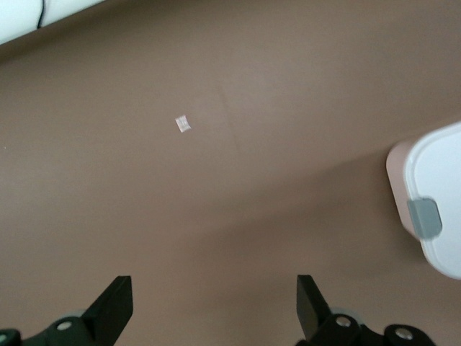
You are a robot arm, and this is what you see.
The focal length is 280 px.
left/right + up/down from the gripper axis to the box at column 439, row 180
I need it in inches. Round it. right by 12 inches, then up by 1 inch
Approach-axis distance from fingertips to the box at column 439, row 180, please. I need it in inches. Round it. 10 inches
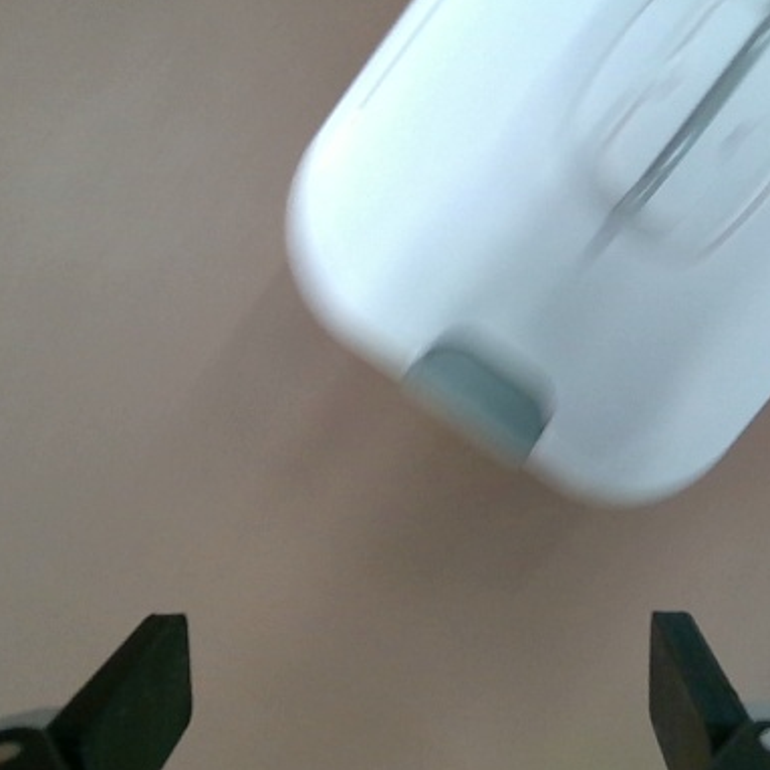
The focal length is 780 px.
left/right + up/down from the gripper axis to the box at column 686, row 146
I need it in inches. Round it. right by 4 inches, then up by 5 inches
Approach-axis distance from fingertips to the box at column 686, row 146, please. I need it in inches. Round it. 7 inches
